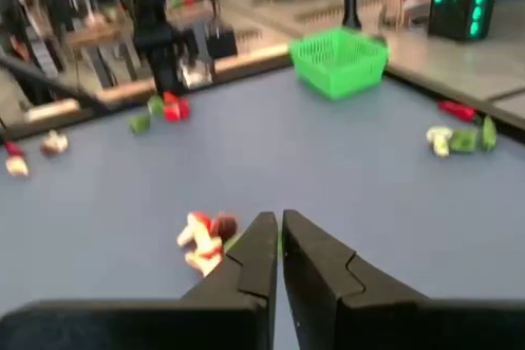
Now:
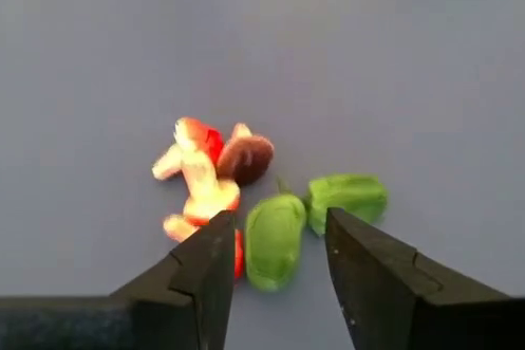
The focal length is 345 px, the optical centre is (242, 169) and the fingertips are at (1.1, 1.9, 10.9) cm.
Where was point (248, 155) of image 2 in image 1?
[224, 224]
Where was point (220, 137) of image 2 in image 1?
[210, 218]
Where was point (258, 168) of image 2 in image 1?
[230, 231]
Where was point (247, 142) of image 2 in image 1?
[223, 217]
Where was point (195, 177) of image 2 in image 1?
[200, 236]
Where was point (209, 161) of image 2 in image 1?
[206, 228]
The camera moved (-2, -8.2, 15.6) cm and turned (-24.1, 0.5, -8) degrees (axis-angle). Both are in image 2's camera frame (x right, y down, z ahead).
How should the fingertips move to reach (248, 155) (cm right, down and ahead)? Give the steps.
Same point in image 1: (224, 224)
Lens distortion: small
Without the rotation = (224, 224) rotated by (24.1, -0.5, 8) degrees = (223, 73)
Shift in y = 73 - 155 = -82 px
Pixels from centre = 73 - 169 = -96 px
Depth = (focal length * move down - pixels from centre * move ahead) / shift = (345 * (-8.2) - (-96) * 15.6) / (-82) = (-2829 - (-1497.6)) / (-82) = -1331.4 / (-82) = 16.2 cm
Right of the camera = (x - centre x) * depth / focal length = (248 - 242) * 16.2 / 345 = 0.3 cm
Down from the camera = (y - centre y) * depth / focal length = (155 - 169) * 16.2 / 345 = -0.7 cm
Offset = (right, down, depth) - fingertips = (0.3, -0.7, 16.2) - (1.1, 1.9, 10.9) = (-0.8, -2.6, 5.3) cm
Between the fingers? no
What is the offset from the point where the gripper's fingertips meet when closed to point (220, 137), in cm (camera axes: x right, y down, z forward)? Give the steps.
Same point in image 1: (210, 218)
Lens distortion: small
Without the rotation = (210, 218) rotated by (24.1, -0.5, 8) degrees = (210, 65)
Shift in y = 65 - 137 = -72 px
Pixels from centre = 65 - 169 = -104 px
Depth = (focal length * move down - pixels from centre * move ahead) / shift = (345 * (-8.2) - (-104) * 15.6) / (-72) = (-2829 - (-1622.4)) / (-72) = -1206.6 / (-72) = 16.8 cm
Right of the camera = (x - centre x) * depth / focal length = (220 - 242) * 16.8 / 345 = -1.1 cm
Down from the camera = (y - centre y) * depth / focal length = (137 - 169) * 16.8 / 345 = -1.6 cm
Offset = (right, down, depth) - fingertips = (-1.1, -1.6, 16.8) - (1.1, 1.9, 10.9) = (-2.2, -3.5, 5.9) cm
Between the fingers? no
